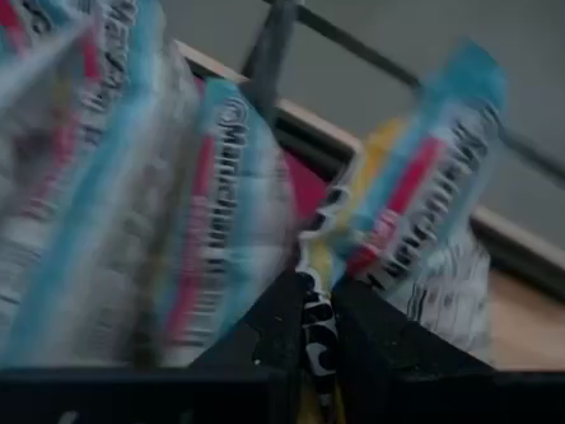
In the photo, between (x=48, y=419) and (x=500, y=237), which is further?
(x=500, y=237)

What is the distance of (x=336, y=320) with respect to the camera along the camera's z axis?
0.085m

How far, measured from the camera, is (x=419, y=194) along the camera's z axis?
0.099 m

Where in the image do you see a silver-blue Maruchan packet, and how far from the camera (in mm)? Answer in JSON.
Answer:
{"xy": [415, 201], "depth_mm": 99}

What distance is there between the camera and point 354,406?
7.6 cm

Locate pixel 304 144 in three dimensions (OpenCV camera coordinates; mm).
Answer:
(13, -38, 235)

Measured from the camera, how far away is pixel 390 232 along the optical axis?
96mm

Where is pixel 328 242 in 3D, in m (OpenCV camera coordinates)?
(0.011, 0.007, 0.095)

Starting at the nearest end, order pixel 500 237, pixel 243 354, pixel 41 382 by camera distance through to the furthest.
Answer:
pixel 41 382 → pixel 243 354 → pixel 500 237

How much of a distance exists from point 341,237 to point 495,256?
0.750 feet

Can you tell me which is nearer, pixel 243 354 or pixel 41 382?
pixel 41 382

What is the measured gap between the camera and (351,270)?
9.6 cm

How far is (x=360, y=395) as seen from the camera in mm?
72

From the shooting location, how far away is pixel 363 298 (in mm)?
84

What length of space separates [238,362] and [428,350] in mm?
29

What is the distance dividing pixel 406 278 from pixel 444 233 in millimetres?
14

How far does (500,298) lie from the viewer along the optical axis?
0.916 feet

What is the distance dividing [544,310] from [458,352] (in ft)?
0.933
